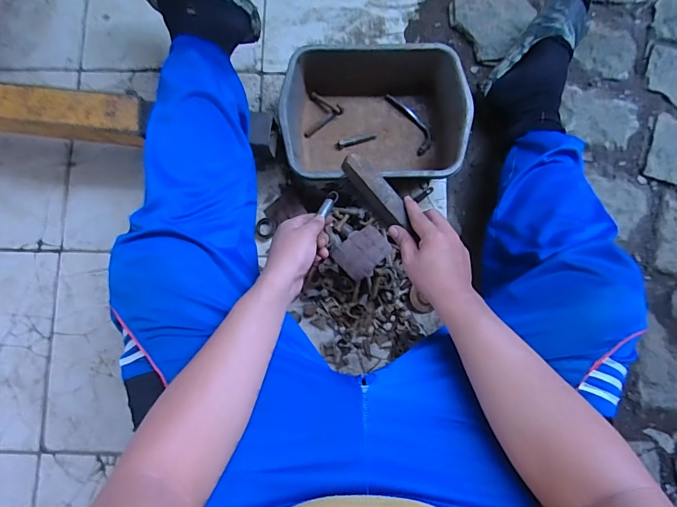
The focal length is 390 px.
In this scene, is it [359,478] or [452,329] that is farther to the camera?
[452,329]

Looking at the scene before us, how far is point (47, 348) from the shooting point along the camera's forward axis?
2.587 feet

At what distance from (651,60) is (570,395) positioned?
0.777 metres

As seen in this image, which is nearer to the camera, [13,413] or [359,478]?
[359,478]

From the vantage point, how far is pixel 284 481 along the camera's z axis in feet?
1.394

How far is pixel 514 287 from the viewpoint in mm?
537

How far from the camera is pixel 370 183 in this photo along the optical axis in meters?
0.554

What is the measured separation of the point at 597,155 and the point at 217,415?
2.797ft

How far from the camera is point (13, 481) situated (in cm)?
76.2

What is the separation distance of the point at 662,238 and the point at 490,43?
1.725 feet

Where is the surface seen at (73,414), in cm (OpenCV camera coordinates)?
(-53.0, 32.3, 78.7)

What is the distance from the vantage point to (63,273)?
0.811 meters

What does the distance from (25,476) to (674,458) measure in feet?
4.076

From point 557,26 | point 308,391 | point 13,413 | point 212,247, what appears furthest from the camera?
point 13,413

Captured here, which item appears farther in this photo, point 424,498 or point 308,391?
point 308,391

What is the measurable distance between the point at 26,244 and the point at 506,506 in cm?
95.3

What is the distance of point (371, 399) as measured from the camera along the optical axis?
0.470 meters

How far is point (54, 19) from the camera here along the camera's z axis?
2.881 feet

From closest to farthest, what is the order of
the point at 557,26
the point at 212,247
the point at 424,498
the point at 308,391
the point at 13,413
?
the point at 424,498, the point at 308,391, the point at 212,247, the point at 557,26, the point at 13,413

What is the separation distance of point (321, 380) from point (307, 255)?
0.157 m

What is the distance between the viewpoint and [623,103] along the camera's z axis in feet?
2.633

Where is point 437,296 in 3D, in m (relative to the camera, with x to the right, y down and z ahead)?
(0.125, 0.055, 0.499)

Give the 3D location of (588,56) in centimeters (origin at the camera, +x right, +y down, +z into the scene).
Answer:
(51.5, -40.6, 81.0)
